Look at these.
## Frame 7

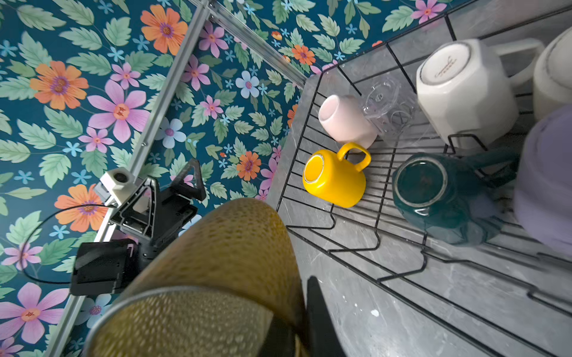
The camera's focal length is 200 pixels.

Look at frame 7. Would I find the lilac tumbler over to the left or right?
right
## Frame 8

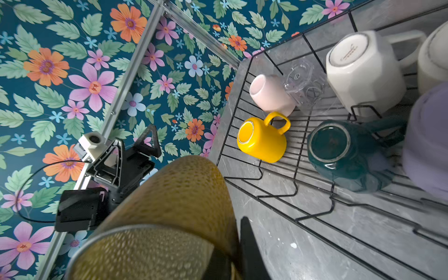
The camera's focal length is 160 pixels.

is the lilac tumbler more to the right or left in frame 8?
right
